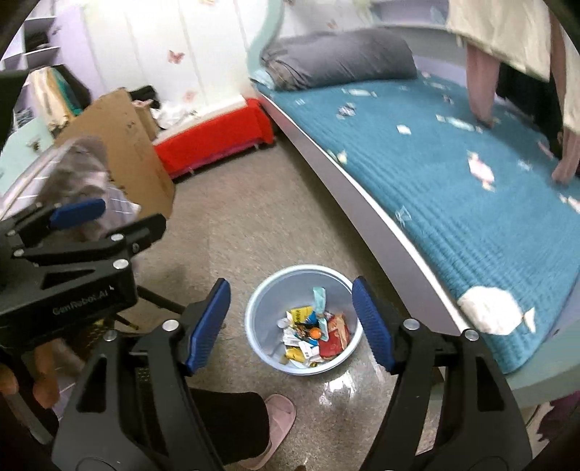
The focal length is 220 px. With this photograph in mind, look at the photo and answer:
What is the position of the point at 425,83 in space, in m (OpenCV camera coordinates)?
(0.772, -0.816, 0.926)

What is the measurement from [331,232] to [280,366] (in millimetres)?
599

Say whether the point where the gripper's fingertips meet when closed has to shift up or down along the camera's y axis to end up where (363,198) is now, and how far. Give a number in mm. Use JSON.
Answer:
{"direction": "up", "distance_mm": 89}

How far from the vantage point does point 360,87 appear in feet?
2.983

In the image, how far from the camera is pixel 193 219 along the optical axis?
111.2cm

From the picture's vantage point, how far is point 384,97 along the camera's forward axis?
0.746 meters

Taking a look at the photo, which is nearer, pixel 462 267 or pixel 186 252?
pixel 462 267

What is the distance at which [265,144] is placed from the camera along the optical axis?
1558 millimetres

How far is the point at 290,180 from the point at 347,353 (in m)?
0.963

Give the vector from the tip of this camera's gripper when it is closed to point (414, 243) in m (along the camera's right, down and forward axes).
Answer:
(0.189, -0.007, 0.179)

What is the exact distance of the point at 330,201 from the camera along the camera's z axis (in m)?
0.999

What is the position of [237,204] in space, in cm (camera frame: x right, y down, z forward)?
(-27.4, -10.1, 112.3)

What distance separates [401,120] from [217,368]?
94.5cm

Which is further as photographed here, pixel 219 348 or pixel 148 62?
pixel 148 62

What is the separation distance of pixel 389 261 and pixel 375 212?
102 mm

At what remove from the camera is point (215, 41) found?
1.126 metres

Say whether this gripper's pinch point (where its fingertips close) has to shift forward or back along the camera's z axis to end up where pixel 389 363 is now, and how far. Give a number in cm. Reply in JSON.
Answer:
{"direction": "back", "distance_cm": 6.8}

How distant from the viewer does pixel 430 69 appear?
42.04 inches

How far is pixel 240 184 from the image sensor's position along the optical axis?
1.247 meters

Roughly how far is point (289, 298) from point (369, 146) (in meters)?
0.404

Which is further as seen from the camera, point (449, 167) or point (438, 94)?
point (438, 94)

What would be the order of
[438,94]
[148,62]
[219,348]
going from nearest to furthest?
[219,348] < [438,94] < [148,62]

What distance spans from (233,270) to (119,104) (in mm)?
1076

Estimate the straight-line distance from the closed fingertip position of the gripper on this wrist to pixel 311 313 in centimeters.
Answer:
45.6

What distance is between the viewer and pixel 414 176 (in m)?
0.356

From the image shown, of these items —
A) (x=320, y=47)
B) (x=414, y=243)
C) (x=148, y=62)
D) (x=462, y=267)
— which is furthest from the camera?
(x=148, y=62)

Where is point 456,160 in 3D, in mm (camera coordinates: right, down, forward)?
(353, -136, 369)
